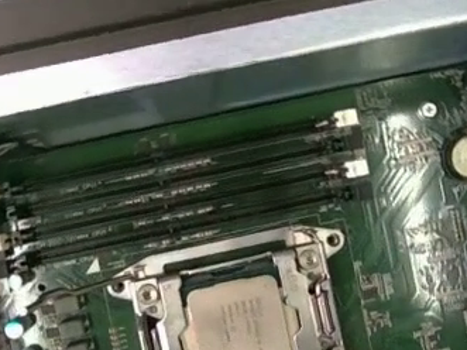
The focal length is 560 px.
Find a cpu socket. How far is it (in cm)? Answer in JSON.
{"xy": [239, 302], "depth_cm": 23.2}
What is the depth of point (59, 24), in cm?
8.9
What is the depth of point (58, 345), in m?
0.24
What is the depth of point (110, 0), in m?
0.09
